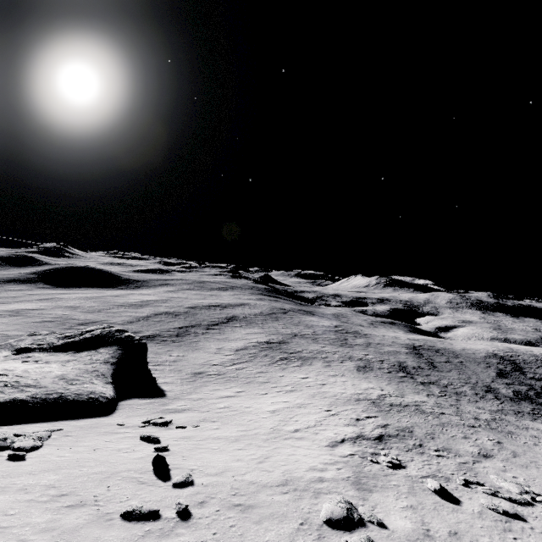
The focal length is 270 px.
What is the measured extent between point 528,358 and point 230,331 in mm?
65786

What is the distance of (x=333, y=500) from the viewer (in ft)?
35.2

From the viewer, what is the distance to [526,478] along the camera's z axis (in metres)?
16.1

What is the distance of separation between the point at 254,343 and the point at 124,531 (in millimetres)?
45089

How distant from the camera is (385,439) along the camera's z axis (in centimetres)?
1938

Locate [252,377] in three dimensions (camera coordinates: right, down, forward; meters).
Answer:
(-2.35, 13.73, 35.00)

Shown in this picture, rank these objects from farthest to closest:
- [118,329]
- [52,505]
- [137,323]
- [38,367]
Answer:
1. [137,323]
2. [118,329]
3. [38,367]
4. [52,505]

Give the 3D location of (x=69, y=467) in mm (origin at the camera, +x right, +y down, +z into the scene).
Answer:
(-8297, 8088, 11180)

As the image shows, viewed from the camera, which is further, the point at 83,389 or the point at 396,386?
the point at 396,386

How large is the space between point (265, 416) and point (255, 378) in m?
13.0

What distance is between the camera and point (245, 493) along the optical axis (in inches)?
419

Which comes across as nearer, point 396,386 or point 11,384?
point 11,384

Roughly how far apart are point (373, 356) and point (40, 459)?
47786 mm

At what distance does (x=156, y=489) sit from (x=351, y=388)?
26.0m

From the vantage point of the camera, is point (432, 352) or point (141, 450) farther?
point (432, 352)

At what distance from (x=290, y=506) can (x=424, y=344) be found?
2531 inches

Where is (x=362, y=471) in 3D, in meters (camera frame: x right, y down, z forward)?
(4.73, 10.40, 14.07)

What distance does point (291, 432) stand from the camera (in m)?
18.8

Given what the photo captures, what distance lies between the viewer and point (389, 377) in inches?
1529

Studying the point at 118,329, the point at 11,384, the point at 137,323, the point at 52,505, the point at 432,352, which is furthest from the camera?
the point at 137,323

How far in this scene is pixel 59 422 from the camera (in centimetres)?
1792

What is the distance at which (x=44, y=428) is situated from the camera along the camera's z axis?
16.5 m

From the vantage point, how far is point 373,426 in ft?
70.1
